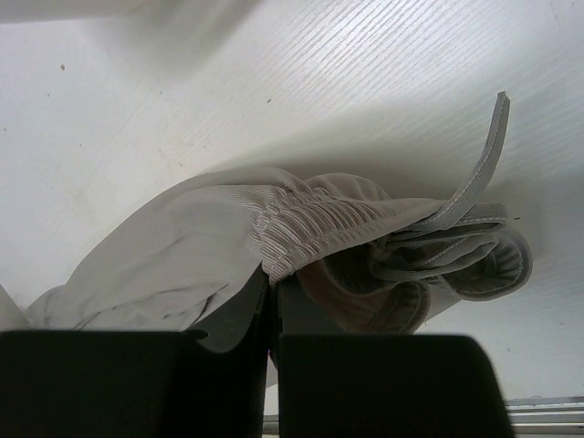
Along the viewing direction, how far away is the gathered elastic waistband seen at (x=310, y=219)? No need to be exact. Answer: roughly 140 mm
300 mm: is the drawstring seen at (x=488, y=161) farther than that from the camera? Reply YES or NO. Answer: NO
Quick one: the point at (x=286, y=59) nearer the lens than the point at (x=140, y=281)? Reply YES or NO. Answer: YES
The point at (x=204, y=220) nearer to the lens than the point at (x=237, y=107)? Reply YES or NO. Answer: NO
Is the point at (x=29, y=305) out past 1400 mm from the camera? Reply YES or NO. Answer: NO
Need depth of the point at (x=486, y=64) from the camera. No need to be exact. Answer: roughly 199 mm
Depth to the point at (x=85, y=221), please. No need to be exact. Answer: roughly 498 mm
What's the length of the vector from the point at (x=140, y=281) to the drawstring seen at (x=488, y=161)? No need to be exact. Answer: roughly 423 mm
